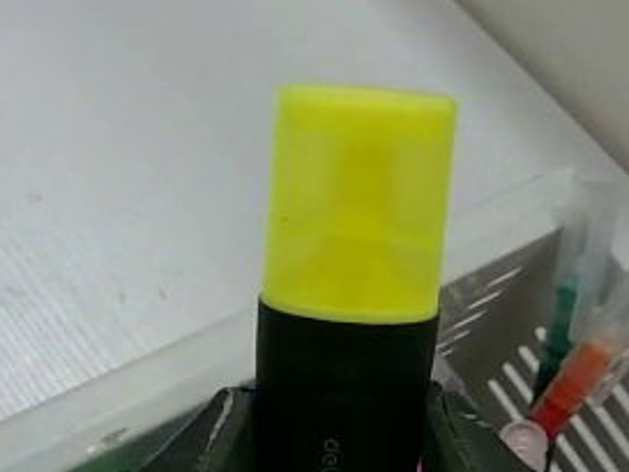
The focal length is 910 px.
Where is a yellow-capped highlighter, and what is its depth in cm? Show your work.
Pixel: (360, 160)
Edges: (257, 388), (422, 403)
Size in the image = sqrt((422 - 257)^2 + (403 - 388)^2) = 166 px
Actual size ≈ 2.4 cm
Distance from the camera = focal length * actual size / size in the image = 910 * 2.4 / 166 = 13.2 cm
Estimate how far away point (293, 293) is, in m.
0.13
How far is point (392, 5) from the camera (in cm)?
46.0
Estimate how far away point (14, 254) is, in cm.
34.2
